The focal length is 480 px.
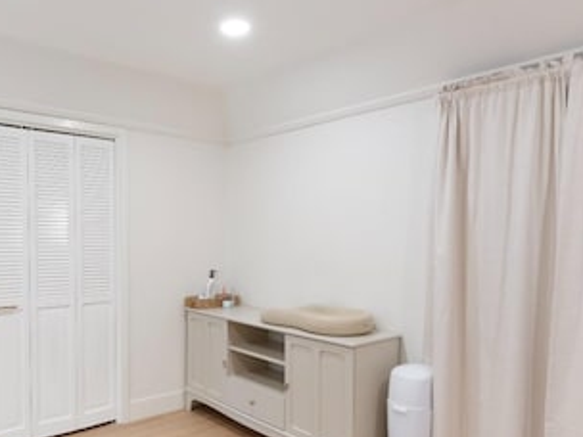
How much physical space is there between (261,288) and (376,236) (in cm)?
112

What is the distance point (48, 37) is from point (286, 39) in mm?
1466

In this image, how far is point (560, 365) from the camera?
230 centimetres

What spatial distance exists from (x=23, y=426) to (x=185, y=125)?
2.49 m

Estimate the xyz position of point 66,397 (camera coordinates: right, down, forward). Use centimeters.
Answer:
(-159, 126, 308)

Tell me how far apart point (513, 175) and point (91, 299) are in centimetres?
271

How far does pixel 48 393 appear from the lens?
118 inches

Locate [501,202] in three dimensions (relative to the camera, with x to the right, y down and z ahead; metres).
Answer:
(1.00, -0.06, 2.56)

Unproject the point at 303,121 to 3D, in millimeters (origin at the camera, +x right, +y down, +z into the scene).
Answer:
(50, -673, 3544)

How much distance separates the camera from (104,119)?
131 inches

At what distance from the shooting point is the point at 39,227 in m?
3.01

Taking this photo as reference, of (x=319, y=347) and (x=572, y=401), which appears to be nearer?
(x=572, y=401)

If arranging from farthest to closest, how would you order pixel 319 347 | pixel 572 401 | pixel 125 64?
pixel 125 64 → pixel 319 347 → pixel 572 401

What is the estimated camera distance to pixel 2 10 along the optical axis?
2.49 meters

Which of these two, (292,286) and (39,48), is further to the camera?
(292,286)

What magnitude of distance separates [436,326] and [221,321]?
4.96ft

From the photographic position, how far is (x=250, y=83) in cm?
379

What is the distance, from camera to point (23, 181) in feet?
9.67

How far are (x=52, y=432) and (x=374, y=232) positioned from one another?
255cm

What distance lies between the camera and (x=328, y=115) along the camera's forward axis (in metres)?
3.39

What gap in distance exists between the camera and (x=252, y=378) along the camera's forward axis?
323cm

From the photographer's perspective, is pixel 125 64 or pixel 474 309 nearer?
pixel 474 309

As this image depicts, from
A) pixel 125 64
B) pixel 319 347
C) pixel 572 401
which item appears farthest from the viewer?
pixel 125 64
